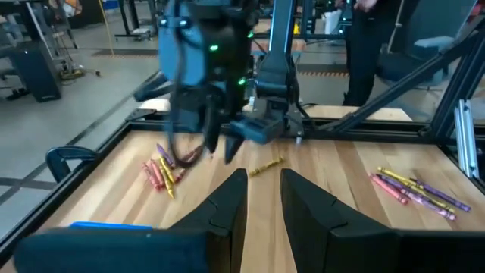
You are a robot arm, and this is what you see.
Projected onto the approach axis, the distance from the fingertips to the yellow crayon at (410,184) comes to 284 mm.
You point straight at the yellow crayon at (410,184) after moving 285 mm to the right and 170 mm down.
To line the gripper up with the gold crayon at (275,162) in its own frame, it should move 53 mm to the right and 162 mm down.
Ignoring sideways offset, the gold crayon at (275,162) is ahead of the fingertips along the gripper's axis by 359 mm.
